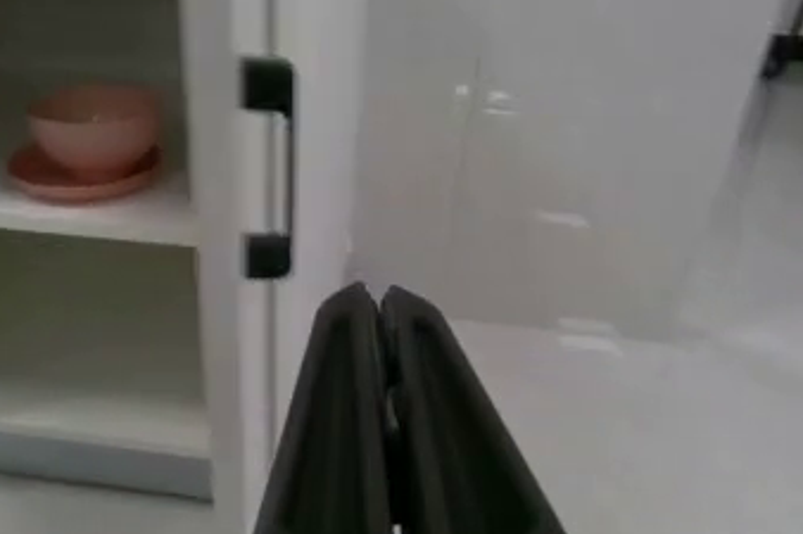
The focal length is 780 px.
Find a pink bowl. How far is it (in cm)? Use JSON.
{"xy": [96, 126], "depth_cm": 78.1}
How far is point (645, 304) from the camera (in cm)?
139.5
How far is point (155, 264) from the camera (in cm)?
119.3
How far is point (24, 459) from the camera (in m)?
1.008
